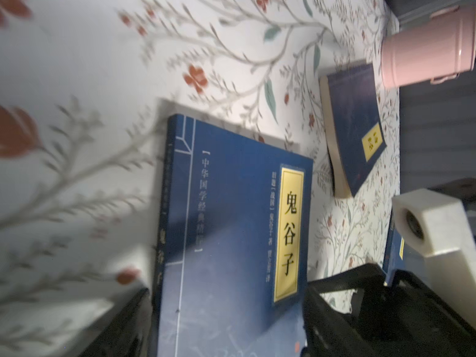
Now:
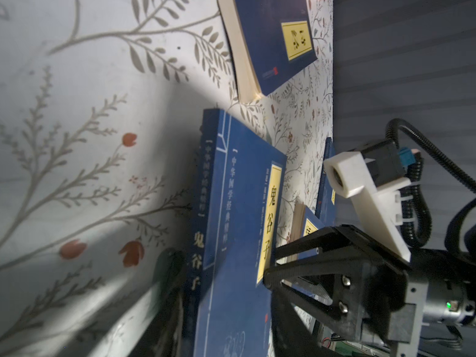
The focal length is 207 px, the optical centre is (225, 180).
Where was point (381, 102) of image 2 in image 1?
[454, 164]
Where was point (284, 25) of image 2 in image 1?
[363, 139]
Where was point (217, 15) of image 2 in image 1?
[327, 154]
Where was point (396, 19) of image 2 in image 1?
[467, 93]
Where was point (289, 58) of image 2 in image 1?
[367, 160]
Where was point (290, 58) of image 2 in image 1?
[367, 159]
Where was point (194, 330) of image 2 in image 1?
moved
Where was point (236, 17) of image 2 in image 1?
[339, 156]
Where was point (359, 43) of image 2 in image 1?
[427, 111]
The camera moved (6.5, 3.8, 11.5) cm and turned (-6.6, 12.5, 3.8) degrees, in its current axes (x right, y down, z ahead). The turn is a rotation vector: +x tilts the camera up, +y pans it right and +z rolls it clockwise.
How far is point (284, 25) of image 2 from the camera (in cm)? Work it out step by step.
Same point in image 1: (363, 139)
Lens distortion: small, but non-square pixels can throw off triangulation
Depth by eye ≈ 19.2 cm
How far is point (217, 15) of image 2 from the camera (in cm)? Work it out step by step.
Same point in image 1: (327, 154)
Lens distortion: small, but non-square pixels can throw off triangulation
Depth by eye ≈ 13.4 cm
